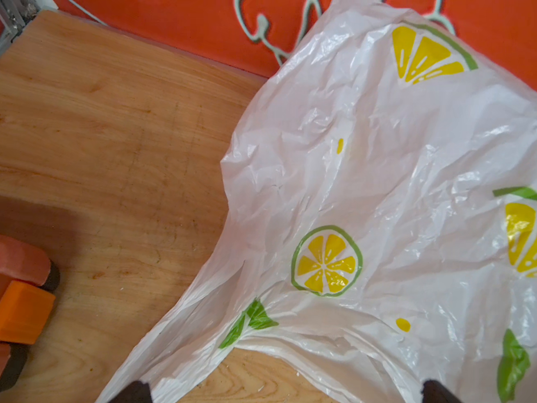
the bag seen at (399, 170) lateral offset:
8.0cm to the right
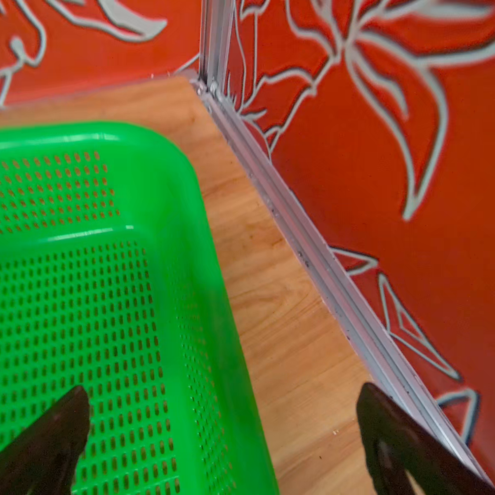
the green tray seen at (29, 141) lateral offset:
15.1cm to the left
